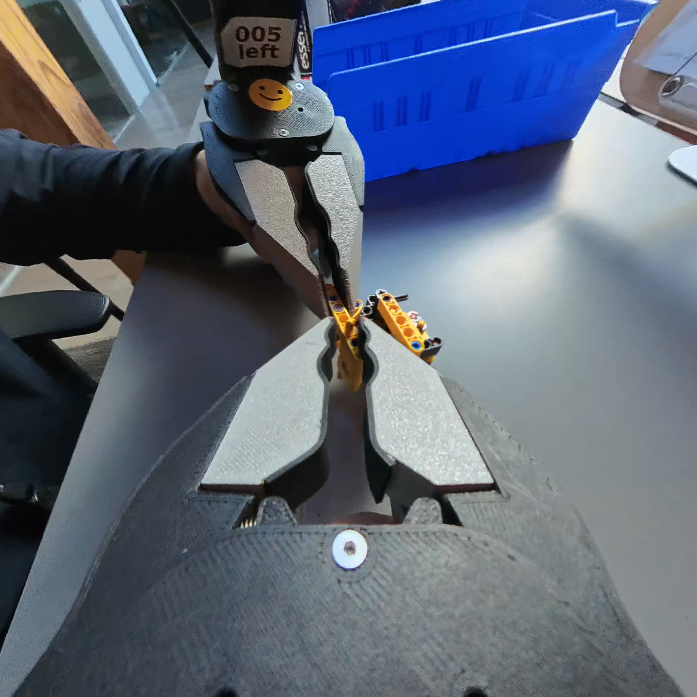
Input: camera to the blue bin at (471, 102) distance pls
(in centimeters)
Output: 28.6 centimeters
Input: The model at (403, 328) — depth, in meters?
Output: 0.141 meters
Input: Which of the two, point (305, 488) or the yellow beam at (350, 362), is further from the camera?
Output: The yellow beam at (350, 362)
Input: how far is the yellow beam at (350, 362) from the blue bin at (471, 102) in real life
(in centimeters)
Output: 30.7 centimeters
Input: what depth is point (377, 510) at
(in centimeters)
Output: 15.4 centimeters
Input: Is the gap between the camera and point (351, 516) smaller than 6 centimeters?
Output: No
